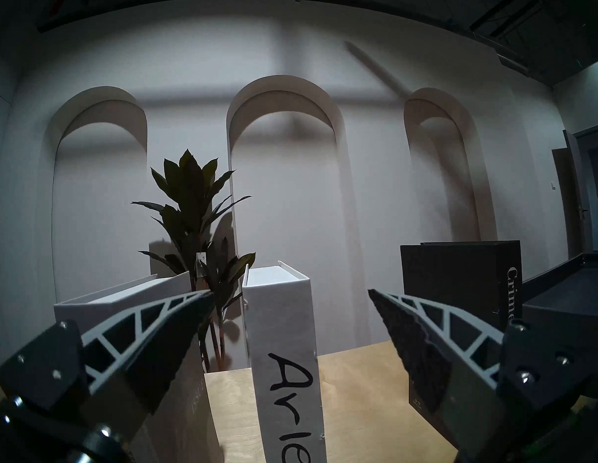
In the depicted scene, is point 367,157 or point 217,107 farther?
point 367,157

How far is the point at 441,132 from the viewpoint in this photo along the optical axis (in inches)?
79.47

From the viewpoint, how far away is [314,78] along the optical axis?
1.60m

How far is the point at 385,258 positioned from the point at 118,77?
216.4 cm

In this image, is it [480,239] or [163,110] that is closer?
[163,110]

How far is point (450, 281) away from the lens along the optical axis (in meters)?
0.27

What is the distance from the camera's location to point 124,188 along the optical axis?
145.8 centimetres

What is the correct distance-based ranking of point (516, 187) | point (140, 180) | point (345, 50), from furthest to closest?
point (516, 187) → point (345, 50) → point (140, 180)

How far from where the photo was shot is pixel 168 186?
1073 mm

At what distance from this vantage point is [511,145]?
1956 millimetres

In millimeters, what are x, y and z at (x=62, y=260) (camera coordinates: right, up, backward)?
(-1588, -205, -1333)

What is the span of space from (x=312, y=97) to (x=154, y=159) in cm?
119.8

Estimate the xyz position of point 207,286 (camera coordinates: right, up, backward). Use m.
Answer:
(-0.492, -0.298, -1.261)

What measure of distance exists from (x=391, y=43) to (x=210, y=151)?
174.5 centimetres

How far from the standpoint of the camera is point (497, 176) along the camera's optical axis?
1.87 metres

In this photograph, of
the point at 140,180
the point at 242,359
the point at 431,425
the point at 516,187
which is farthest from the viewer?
the point at 516,187

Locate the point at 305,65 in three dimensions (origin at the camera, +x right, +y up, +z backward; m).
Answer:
(0.049, 1.186, -1.594)

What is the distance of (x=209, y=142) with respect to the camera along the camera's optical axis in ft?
4.66

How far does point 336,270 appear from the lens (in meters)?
1.71

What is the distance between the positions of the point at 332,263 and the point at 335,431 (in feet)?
4.61

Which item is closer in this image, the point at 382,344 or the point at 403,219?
the point at 382,344

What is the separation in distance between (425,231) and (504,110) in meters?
1.59

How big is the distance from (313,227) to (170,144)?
1.07 m
